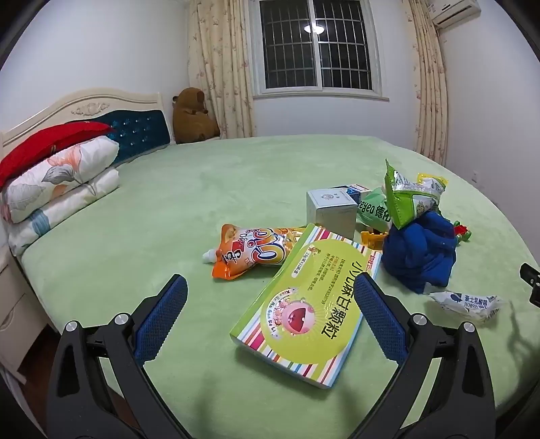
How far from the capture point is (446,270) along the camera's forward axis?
15.3cm

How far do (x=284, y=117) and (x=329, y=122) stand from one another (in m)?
0.488

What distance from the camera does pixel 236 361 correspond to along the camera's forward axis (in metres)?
0.136

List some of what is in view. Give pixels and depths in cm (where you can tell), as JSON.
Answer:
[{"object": "grey carton", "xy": [332, 209], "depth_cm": 24.8}, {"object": "striped yellow-green medicine box", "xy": [305, 311], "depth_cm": 13.5}, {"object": "green bedspread", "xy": [169, 209], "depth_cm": 42.8}, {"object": "white wrapper", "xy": [467, 302]}, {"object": "orange drink pouch", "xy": [253, 252], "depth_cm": 21.8}, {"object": "green snack bag", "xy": [405, 199], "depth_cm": 17.5}]

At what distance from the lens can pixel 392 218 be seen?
0.187 metres

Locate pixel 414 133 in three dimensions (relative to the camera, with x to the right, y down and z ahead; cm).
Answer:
(157.8, -95.4, 174.6)

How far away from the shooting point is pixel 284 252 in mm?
213

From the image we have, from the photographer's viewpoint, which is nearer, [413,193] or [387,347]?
[387,347]

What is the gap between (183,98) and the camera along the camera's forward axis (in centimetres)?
188.4

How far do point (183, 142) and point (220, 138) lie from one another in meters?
0.457

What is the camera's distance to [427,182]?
186 mm

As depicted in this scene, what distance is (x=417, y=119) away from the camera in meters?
1.564

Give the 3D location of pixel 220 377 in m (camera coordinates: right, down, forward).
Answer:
(-0.037, 0.118, 0.123)

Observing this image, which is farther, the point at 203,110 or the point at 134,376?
the point at 203,110

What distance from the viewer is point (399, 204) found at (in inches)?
6.92

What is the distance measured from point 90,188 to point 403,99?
2659 millimetres

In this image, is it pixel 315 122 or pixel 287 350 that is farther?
pixel 315 122

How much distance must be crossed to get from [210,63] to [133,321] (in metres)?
2.674
